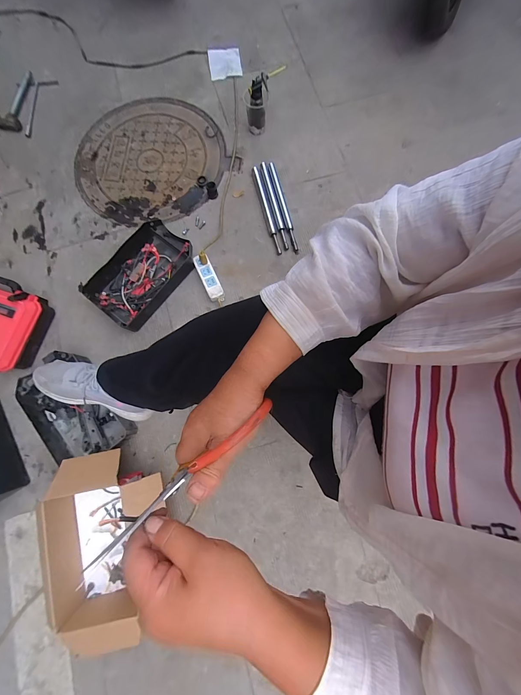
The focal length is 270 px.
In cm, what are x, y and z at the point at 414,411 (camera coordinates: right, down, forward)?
(14.2, 5.8, 24.9)

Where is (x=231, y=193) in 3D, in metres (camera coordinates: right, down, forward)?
(-0.111, -0.594, 1.031)

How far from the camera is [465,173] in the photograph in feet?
0.708

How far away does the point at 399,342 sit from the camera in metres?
0.284

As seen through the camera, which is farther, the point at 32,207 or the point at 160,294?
the point at 32,207

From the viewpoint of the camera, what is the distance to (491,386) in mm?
196

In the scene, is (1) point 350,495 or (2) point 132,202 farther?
(2) point 132,202

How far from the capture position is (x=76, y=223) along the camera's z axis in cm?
105.5

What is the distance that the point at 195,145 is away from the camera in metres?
1.104

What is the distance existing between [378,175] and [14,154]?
1525 mm

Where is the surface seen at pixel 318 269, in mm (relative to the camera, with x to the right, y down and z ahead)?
(57, -76, 263)

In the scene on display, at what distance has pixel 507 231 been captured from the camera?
17.9 centimetres

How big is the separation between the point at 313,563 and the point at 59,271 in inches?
51.38

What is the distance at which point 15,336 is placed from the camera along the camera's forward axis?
2.885 ft

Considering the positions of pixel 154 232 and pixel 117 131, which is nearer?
pixel 154 232

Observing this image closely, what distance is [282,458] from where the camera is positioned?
0.868 metres

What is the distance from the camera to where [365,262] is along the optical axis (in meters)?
0.272

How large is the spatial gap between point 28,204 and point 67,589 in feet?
4.394

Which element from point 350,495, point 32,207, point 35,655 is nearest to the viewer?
point 350,495

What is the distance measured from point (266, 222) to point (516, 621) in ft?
3.498

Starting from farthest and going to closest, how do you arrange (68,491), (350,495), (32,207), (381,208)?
(32,207), (68,491), (350,495), (381,208)

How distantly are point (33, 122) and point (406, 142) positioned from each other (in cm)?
158.2

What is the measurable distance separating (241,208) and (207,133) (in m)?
0.401
